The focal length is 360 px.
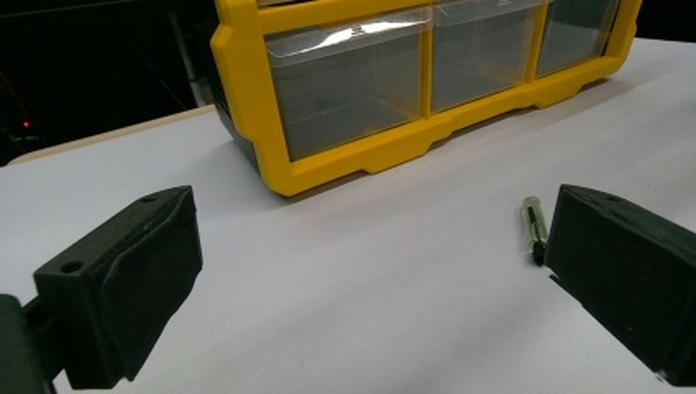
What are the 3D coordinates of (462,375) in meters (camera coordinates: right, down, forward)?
(0.045, 0.070, 0.139)

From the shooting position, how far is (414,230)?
213 millimetres

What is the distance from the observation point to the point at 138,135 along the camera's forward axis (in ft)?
1.257

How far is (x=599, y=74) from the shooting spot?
1.176 ft

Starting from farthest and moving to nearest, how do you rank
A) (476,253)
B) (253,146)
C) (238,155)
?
(238,155) > (253,146) > (476,253)

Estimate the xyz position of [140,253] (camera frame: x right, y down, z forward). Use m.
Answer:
(-0.040, 0.011, 0.068)

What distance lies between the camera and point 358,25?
214mm

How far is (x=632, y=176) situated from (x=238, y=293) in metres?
0.261

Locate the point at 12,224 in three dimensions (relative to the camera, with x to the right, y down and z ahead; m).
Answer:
(-0.248, 0.020, 0.262)

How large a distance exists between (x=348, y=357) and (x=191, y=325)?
7.9 centimetres

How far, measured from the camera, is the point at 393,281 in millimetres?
182

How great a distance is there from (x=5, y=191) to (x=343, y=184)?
0.296 metres

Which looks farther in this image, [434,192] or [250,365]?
[434,192]

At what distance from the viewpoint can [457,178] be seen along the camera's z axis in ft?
0.837

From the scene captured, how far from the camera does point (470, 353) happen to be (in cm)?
14.6

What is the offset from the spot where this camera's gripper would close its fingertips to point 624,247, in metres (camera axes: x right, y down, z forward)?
(0.044, 0.008, -0.043)

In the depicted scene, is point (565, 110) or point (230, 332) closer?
point (230, 332)

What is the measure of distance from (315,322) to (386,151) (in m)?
0.141

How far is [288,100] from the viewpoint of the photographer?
22.2 centimetres

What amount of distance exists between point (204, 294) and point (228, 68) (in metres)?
0.120

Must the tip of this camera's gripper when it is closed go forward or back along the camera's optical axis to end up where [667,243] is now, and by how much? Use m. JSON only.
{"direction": "back", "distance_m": 0.049}

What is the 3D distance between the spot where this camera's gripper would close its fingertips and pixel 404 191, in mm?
139

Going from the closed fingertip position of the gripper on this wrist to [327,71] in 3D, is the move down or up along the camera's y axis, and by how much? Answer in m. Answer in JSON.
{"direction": "up", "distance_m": 0.082}

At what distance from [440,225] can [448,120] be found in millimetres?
106

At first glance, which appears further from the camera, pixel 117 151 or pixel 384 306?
pixel 117 151

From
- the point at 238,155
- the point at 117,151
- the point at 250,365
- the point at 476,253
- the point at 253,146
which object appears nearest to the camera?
the point at 250,365

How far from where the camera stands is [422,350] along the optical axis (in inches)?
5.88
